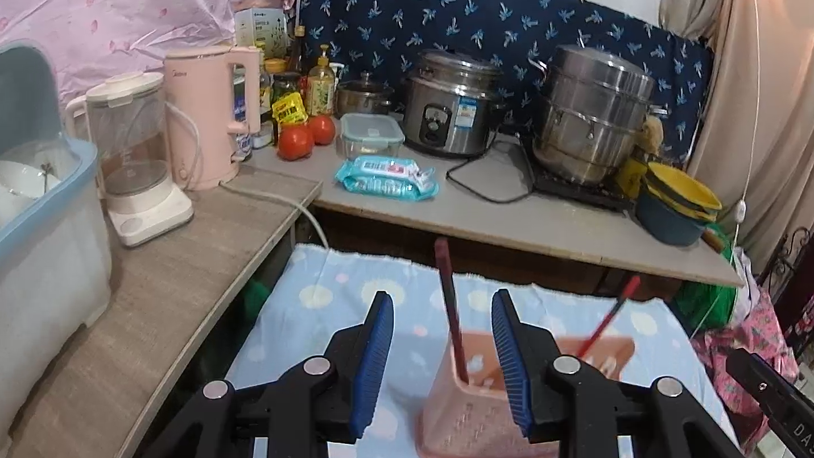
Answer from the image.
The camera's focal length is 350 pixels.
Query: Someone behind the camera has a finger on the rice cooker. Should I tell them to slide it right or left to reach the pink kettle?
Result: left
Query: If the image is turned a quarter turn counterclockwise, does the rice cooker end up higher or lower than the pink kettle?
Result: higher
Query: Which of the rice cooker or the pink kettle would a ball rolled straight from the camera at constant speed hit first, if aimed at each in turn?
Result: the pink kettle
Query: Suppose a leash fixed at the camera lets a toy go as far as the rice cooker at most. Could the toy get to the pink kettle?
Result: yes
